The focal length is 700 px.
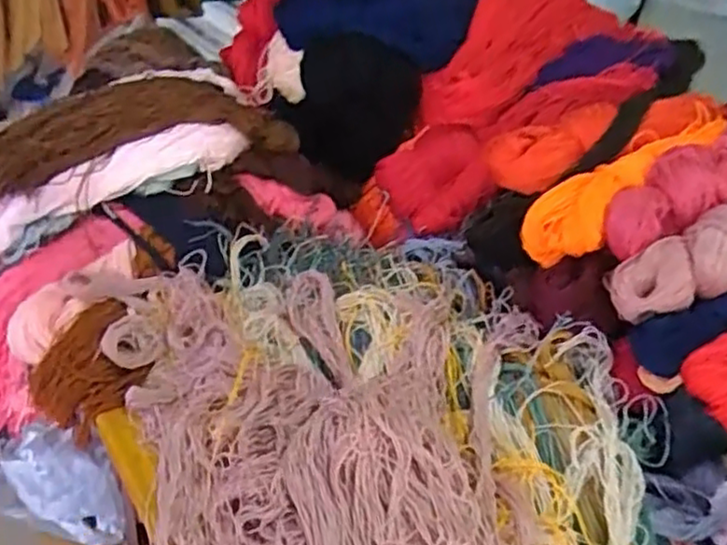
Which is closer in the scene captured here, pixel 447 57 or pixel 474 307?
pixel 474 307

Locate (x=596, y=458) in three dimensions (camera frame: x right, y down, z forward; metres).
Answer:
(0.184, 0.147, 0.552)

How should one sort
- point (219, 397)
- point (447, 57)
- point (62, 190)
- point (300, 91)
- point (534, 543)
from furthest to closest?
1. point (300, 91)
2. point (447, 57)
3. point (62, 190)
4. point (219, 397)
5. point (534, 543)

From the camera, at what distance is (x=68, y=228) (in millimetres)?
710

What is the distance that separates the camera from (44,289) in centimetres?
68.8

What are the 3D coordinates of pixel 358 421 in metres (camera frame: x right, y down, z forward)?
(-0.004, 0.114, 0.534)

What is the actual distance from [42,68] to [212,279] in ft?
6.526

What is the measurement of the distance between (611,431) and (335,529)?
0.774 ft

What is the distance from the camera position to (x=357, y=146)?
2.842ft

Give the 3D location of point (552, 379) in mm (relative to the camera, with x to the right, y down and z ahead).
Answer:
(161, 91, 599)

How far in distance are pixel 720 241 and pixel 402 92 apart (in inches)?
17.23

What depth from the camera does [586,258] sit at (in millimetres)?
619

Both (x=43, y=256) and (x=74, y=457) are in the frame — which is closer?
(x=43, y=256)

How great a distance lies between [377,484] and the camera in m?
0.514

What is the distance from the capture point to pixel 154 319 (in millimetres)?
681

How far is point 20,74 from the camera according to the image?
7.587 ft

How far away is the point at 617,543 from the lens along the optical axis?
507 mm

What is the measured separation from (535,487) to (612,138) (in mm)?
339

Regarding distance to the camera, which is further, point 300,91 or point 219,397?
point 300,91

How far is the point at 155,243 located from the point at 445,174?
32.5 centimetres

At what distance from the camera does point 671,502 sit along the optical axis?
1.855 feet

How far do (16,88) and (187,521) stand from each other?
2.251 metres

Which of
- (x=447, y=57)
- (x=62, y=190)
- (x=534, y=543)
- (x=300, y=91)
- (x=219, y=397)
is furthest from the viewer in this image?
(x=300, y=91)
